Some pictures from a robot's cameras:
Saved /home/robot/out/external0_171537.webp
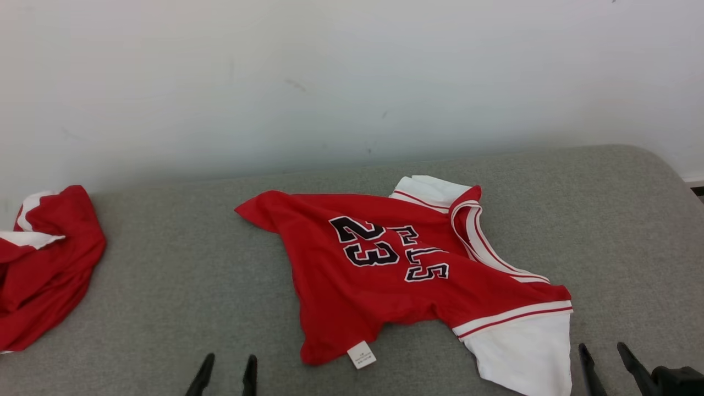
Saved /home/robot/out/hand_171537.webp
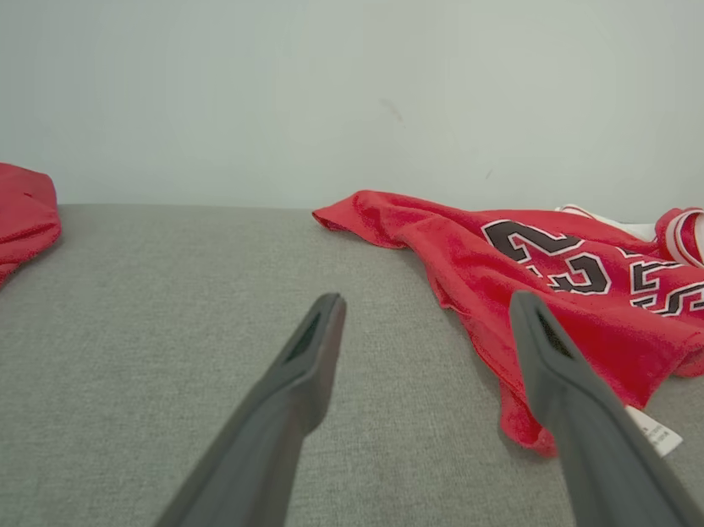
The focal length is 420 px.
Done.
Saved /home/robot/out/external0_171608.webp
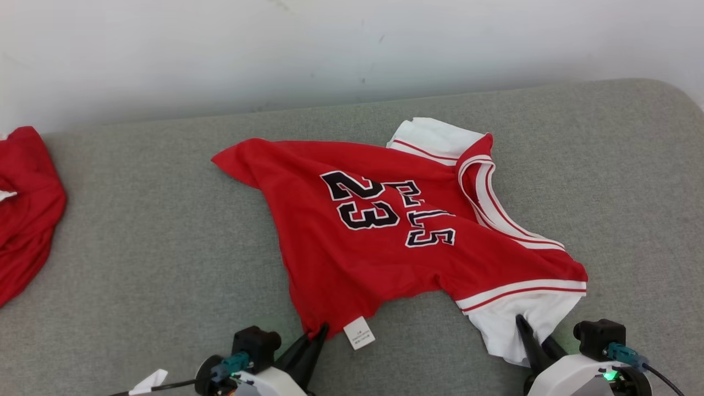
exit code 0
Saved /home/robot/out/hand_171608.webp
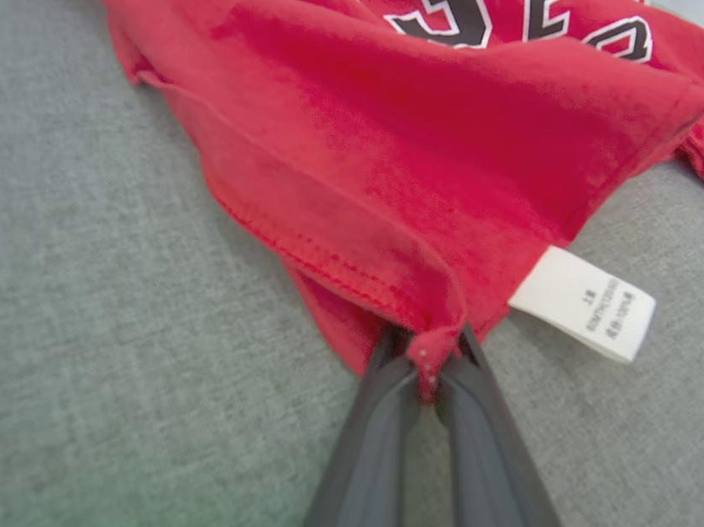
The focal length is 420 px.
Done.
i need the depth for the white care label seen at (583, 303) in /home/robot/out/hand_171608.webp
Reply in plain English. Seen from the camera, the white care label seen at (583, 303) in /home/robot/out/hand_171608.webp lies at a depth of 9.4 cm.
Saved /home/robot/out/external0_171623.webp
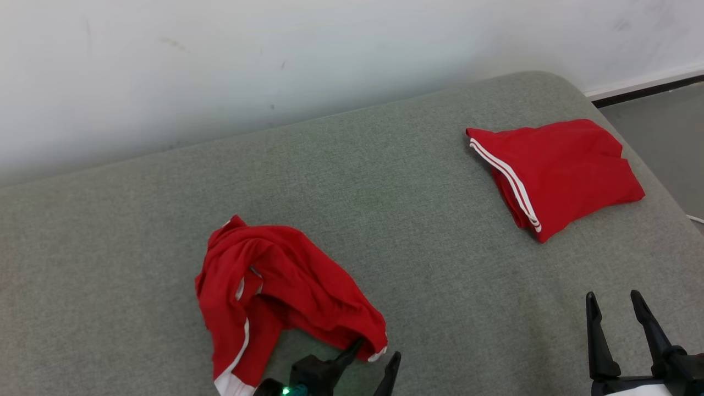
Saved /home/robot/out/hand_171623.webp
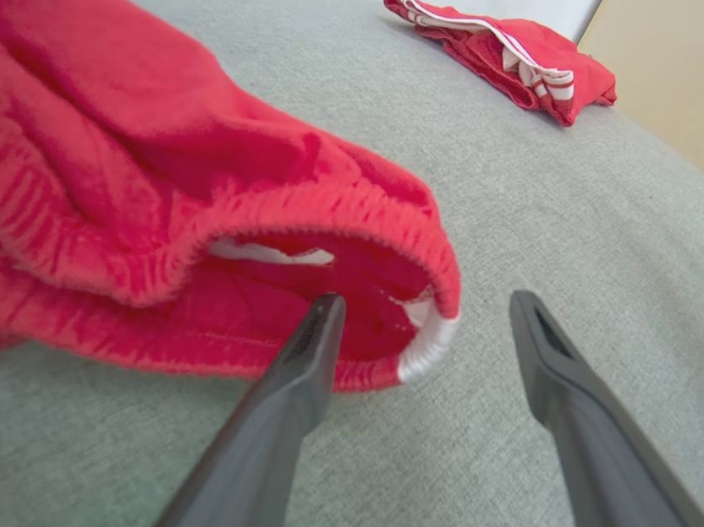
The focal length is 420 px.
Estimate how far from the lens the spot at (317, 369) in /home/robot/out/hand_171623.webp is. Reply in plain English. The distance between the lens and the spot at (317, 369) in /home/robot/out/hand_171623.webp is 8.3 cm.
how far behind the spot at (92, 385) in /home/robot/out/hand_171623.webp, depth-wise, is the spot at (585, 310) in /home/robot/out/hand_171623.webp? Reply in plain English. Compared with the spot at (92, 385) in /home/robot/out/hand_171623.webp, the spot at (585, 310) in /home/robot/out/hand_171623.webp is farther from the lens by 6.7 cm.
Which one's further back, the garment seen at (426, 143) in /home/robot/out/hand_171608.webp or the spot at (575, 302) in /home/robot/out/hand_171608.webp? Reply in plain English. For the garment seen at (426, 143) in /home/robot/out/hand_171608.webp versus the spot at (575, 302) in /home/robot/out/hand_171608.webp, the deeper object is the garment seen at (426, 143) in /home/robot/out/hand_171608.webp.
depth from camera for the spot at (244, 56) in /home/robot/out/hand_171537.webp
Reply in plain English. The spot at (244, 56) in /home/robot/out/hand_171537.webp sits 52.9 cm from the camera.
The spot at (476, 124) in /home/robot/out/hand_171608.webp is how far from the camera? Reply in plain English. The depth of the spot at (476, 124) in /home/robot/out/hand_171608.webp is 11.2 cm.
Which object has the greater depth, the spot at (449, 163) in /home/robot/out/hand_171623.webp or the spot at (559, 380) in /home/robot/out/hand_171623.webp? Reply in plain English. Out of the spot at (449, 163) in /home/robot/out/hand_171623.webp and the spot at (559, 380) in /home/robot/out/hand_171623.webp, the one further from the camera is the spot at (449, 163) in /home/robot/out/hand_171623.webp.
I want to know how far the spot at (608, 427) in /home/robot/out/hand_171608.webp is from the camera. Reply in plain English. In camera coordinates, the spot at (608, 427) in /home/robot/out/hand_171608.webp has a depth of 9.5 cm.
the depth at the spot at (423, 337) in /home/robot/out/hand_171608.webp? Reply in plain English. The depth of the spot at (423, 337) in /home/robot/out/hand_171608.webp is 7.8 cm.
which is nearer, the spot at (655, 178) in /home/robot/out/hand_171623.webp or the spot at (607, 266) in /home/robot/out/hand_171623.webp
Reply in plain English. Out of the spot at (655, 178) in /home/robot/out/hand_171623.webp and the spot at (607, 266) in /home/robot/out/hand_171623.webp, closest to the camera is the spot at (607, 266) in /home/robot/out/hand_171623.webp.
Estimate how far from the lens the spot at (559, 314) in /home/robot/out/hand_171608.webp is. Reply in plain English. The spot at (559, 314) in /home/robot/out/hand_171608.webp sits 9.4 cm from the camera.
